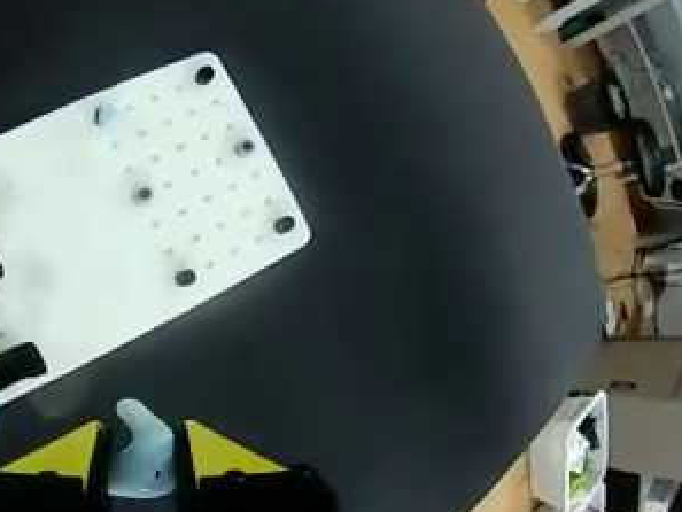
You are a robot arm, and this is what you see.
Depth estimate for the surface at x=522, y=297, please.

It's about 49.1 cm away.

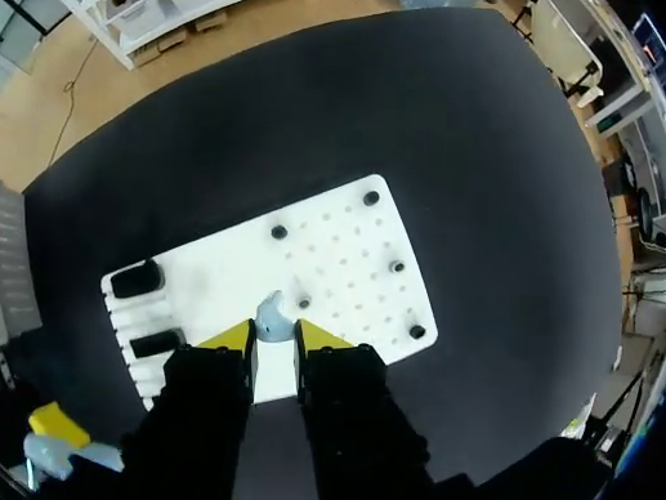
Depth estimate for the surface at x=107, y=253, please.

It's about 21.4 cm away.

